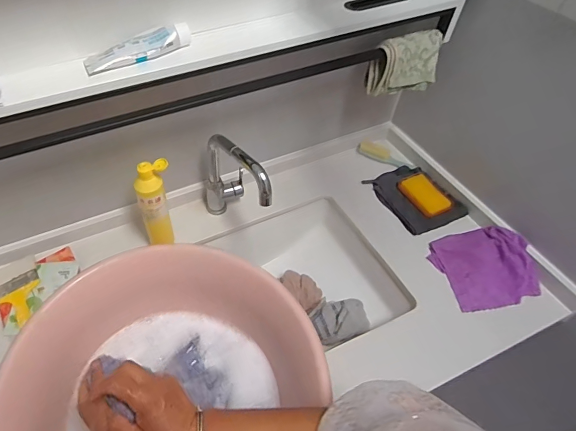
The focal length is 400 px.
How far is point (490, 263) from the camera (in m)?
0.78
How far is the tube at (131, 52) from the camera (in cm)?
59.0
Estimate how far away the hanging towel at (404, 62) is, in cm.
78.4
